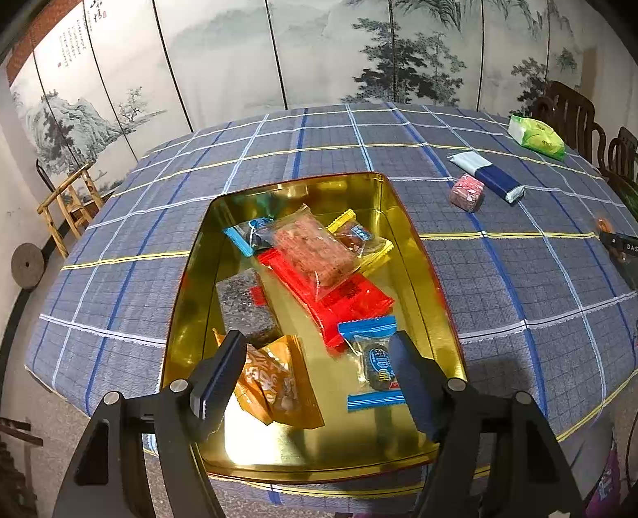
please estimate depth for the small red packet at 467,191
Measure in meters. 0.247 m
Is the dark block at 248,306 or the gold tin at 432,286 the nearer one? the gold tin
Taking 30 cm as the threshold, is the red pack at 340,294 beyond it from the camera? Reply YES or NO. NO
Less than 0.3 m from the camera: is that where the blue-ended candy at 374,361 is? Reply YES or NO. YES
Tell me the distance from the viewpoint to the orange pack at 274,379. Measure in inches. 5.3 in
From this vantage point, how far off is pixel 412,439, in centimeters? 12.4 cm
